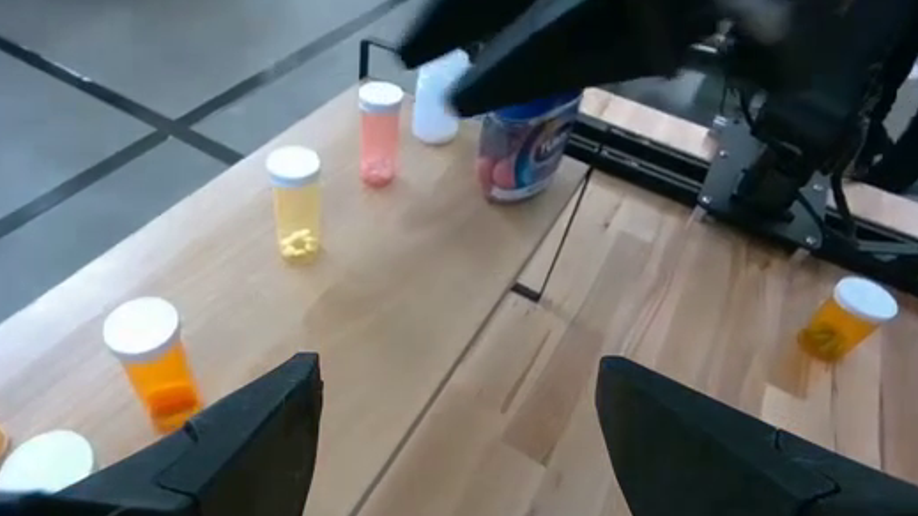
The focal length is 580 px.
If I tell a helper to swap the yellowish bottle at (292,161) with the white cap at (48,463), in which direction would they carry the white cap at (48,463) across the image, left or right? right
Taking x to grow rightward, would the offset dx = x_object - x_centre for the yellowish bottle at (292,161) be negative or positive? negative
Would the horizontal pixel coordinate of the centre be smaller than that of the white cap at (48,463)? no
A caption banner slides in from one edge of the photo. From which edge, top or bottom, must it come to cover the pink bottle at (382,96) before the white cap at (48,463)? top
